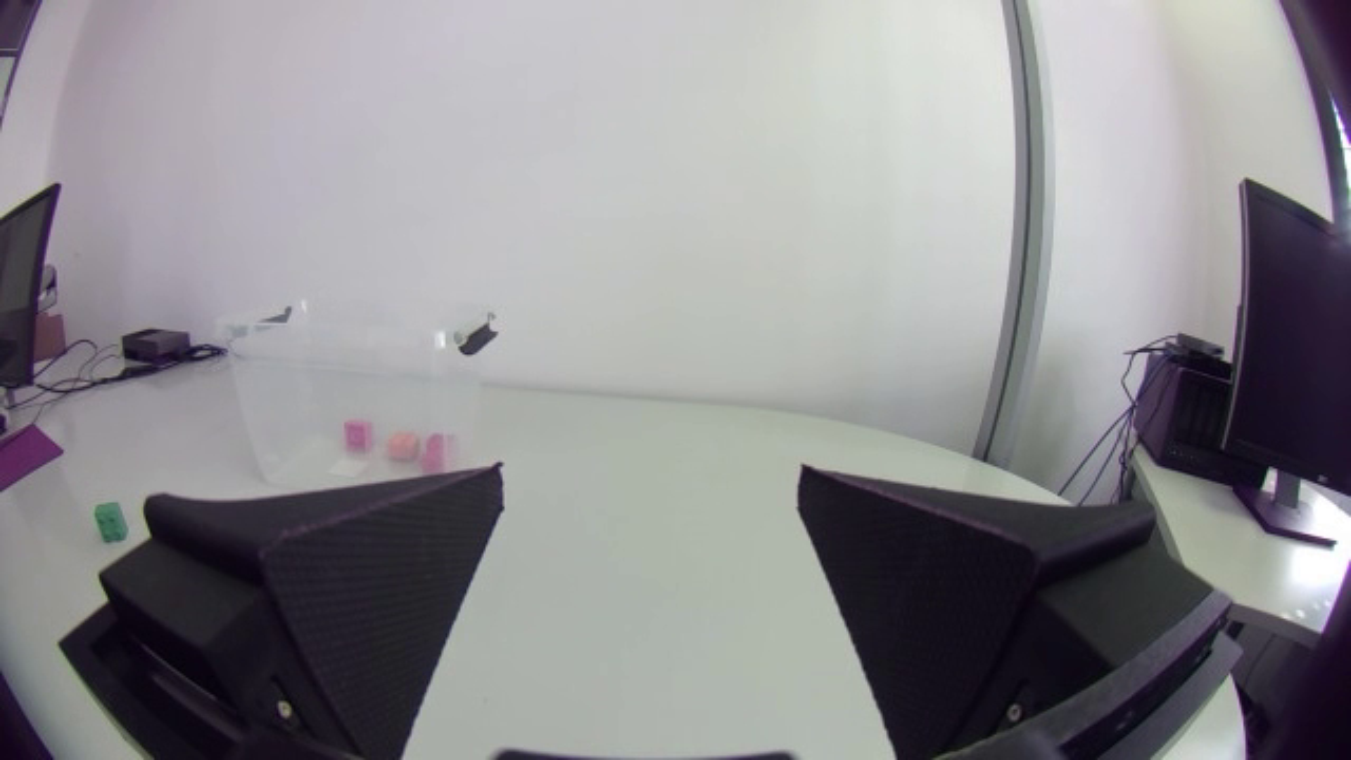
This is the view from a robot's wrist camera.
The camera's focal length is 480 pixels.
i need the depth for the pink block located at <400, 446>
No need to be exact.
approximately 15 inches
